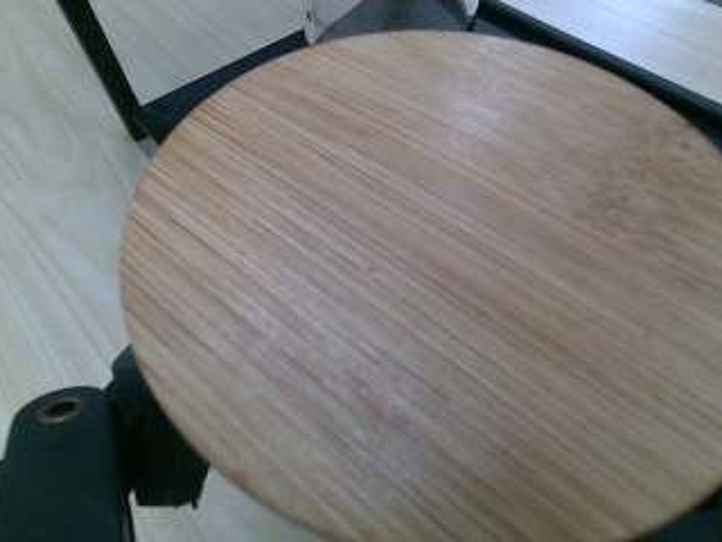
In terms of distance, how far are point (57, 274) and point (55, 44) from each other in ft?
0.596

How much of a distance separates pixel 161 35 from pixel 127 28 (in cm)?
2.5

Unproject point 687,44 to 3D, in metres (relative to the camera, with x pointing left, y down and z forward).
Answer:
(-0.182, -0.127, 0.272)

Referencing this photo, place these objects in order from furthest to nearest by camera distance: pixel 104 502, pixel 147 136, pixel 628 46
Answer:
pixel 628 46 > pixel 147 136 > pixel 104 502

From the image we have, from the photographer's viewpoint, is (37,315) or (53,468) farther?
(37,315)

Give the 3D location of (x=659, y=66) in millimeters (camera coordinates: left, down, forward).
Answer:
(-160, -109, 261)

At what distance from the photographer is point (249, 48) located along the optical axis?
283mm

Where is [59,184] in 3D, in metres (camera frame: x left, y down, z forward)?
(0.139, -0.040, 0.225)

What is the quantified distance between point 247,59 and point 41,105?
0.114 m

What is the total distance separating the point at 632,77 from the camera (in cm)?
24.0

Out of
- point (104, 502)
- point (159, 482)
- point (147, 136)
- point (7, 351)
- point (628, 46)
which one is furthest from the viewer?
point (628, 46)

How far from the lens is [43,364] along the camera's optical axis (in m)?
0.173

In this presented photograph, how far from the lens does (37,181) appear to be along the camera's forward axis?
8.89 inches

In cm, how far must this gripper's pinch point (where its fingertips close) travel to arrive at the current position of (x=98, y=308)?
13.1

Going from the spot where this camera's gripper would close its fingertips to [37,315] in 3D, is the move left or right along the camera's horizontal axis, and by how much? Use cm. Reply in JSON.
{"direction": "left", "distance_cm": 13.1}

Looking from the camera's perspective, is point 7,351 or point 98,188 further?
point 98,188

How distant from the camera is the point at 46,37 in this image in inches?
11.76

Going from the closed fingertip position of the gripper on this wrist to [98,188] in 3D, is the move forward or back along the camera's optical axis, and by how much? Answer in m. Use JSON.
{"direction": "forward", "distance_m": 0.109}

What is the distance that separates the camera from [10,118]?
0.255 metres

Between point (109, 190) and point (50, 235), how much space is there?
0.031 m

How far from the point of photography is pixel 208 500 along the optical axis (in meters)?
0.145

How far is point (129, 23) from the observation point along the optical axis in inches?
11.98

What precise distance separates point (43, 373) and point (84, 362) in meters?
0.014

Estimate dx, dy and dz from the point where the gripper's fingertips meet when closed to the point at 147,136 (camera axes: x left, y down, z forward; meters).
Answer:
(0.114, -0.073, 0.128)

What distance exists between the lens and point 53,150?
0.239 m

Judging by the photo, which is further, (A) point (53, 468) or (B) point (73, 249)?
(B) point (73, 249)

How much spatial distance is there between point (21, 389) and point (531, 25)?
0.290 meters
